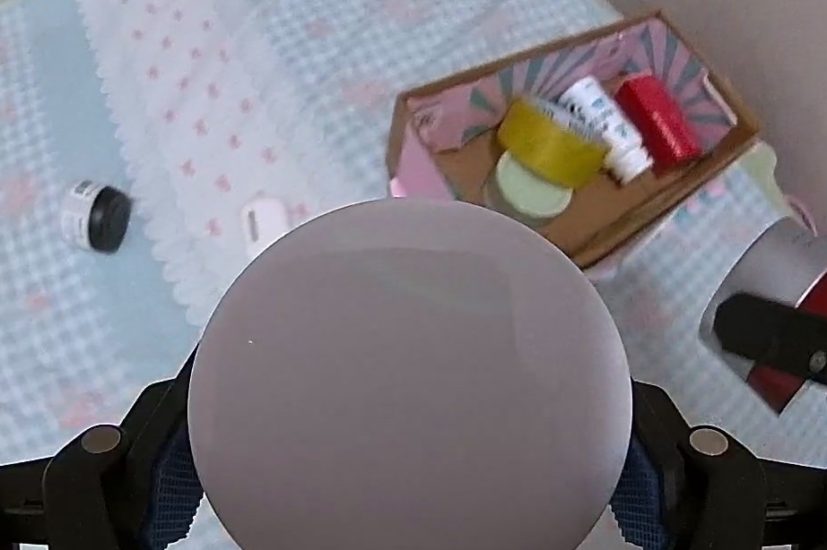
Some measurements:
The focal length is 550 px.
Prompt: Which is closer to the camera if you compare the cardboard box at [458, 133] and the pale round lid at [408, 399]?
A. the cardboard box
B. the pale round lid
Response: B

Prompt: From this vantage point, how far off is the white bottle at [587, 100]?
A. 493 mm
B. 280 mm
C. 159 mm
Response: A

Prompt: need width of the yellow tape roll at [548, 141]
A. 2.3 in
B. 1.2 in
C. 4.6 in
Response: A

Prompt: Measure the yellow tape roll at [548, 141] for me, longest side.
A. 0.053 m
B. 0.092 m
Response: B

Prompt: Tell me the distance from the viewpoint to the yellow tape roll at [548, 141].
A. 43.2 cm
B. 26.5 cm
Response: A

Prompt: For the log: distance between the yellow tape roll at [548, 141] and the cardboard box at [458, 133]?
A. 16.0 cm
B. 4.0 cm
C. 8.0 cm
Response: C

